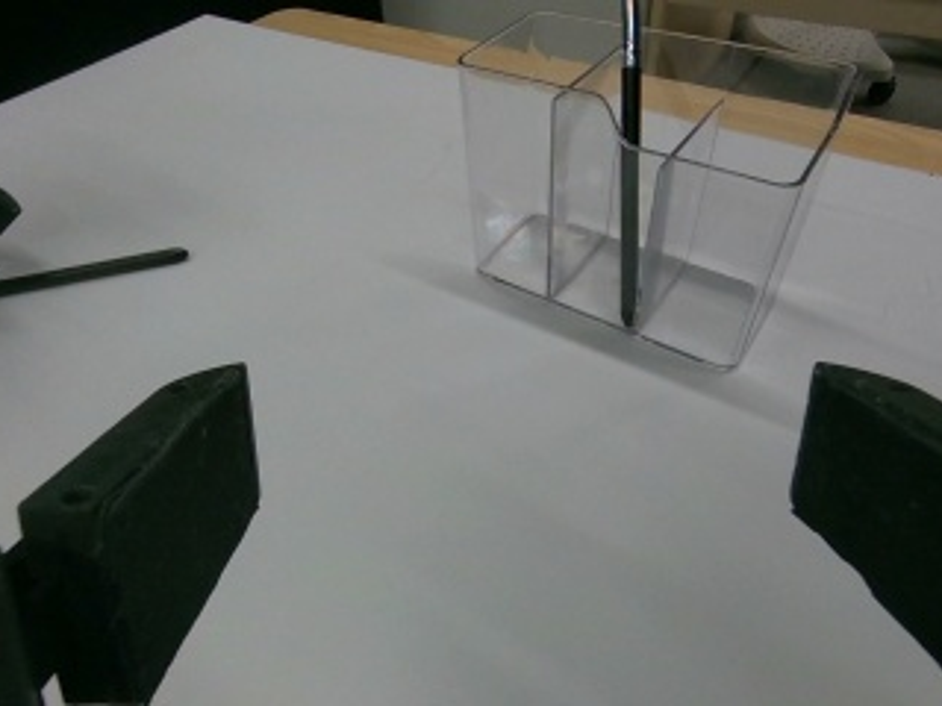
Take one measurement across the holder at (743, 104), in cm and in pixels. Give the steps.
Actual span ~ 12.6 cm
Opposite edges: (462, 96), (798, 222)
Span in pixels = sqrt((798 - 462)**2 + (222 - 96)**2) = 359 px
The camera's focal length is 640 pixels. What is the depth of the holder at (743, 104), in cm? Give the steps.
Distance = focal length * actual span / span in pixels = 640 * 12.6 / 359 = 22.5 cm
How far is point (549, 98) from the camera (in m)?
0.22
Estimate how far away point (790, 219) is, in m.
0.20
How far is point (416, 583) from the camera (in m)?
0.20
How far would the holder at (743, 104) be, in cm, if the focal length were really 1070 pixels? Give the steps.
Distance = focal length * actual span / span in pixels = 1070 * 12.6 / 359 = 37.6 cm
